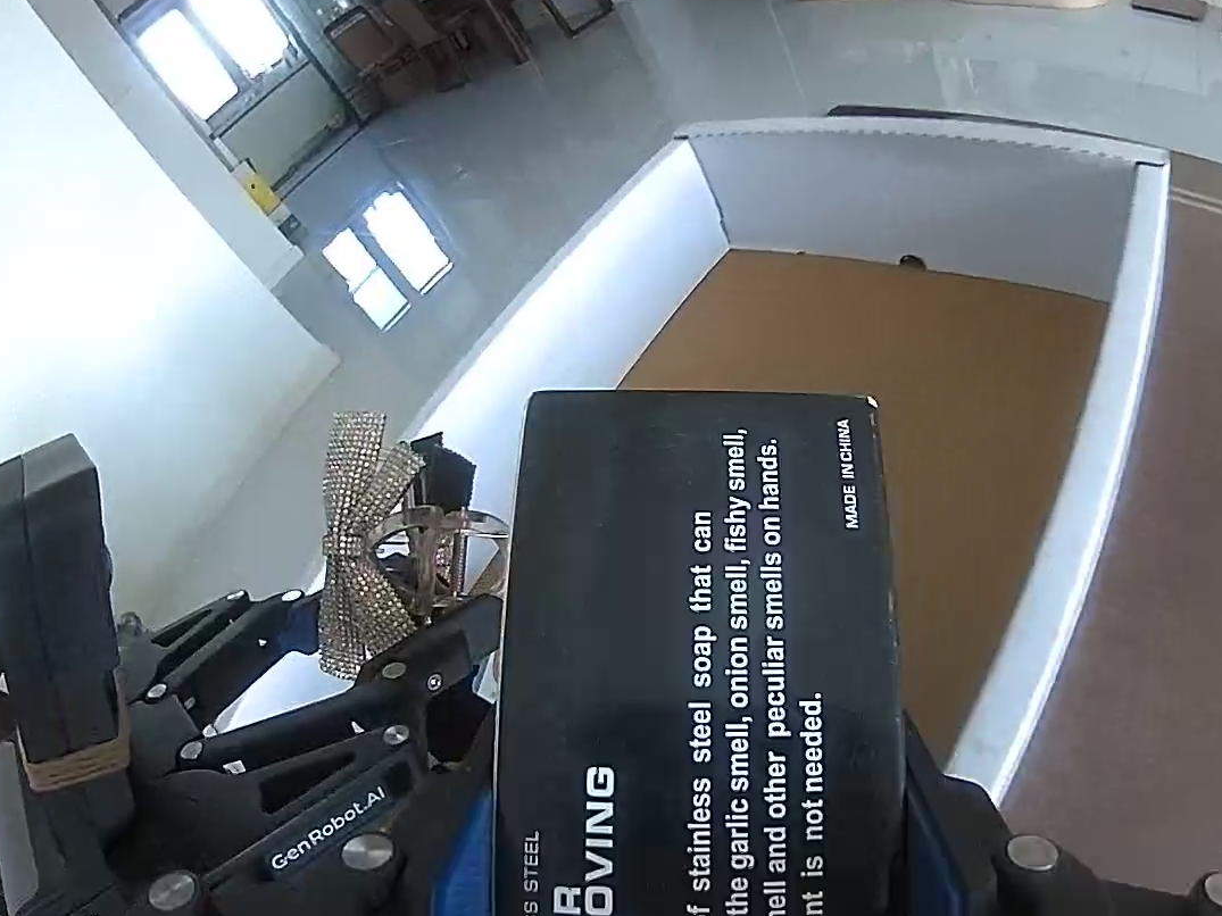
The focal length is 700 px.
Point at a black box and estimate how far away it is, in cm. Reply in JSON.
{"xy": [697, 846], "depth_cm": 9.0}
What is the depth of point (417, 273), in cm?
222.4
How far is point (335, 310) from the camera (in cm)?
237.2
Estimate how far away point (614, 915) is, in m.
0.09
